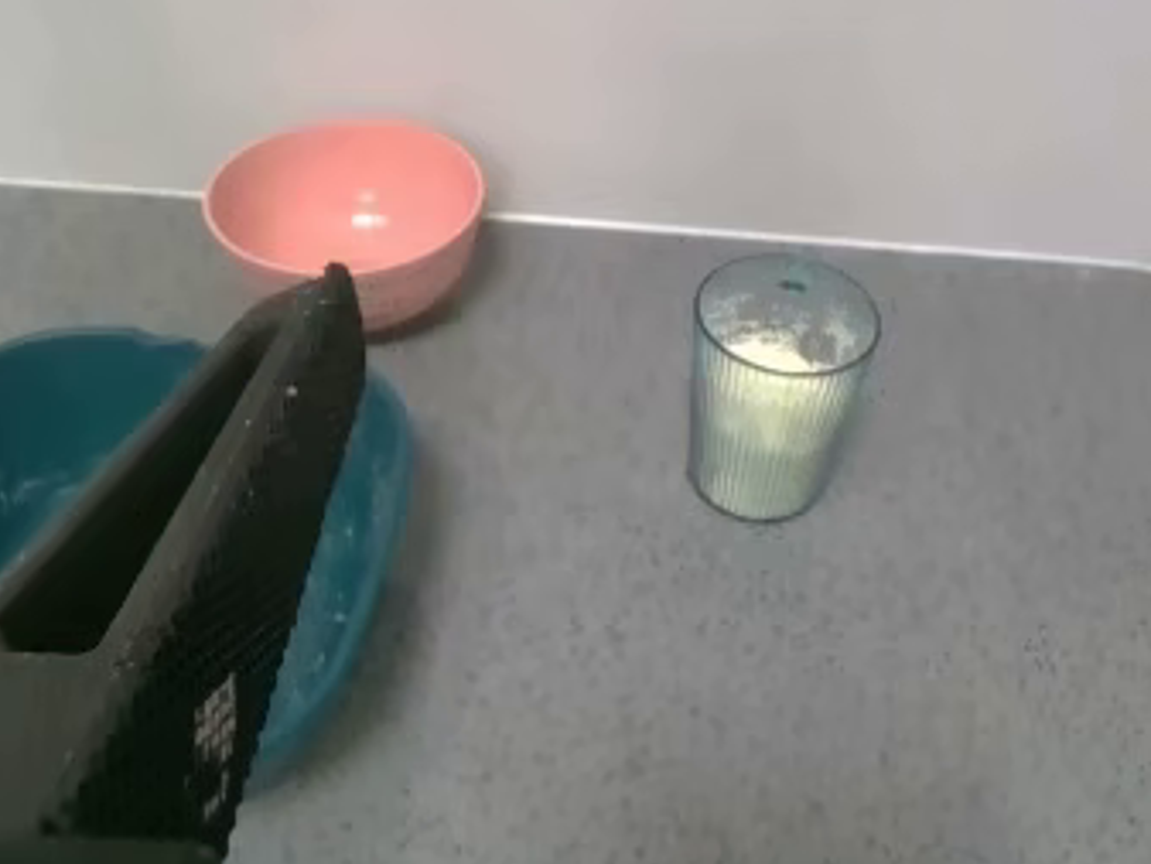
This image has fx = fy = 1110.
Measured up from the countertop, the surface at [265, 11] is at 5.1 inches.
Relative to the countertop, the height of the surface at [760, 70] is 4.6 inches.
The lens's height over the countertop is 16.6 inches.
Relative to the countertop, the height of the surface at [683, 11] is 5.9 inches.
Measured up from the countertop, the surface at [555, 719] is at 0.0 inches.
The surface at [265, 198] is 2.1 inches above the countertop.
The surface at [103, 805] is 14.0 inches above the countertop.
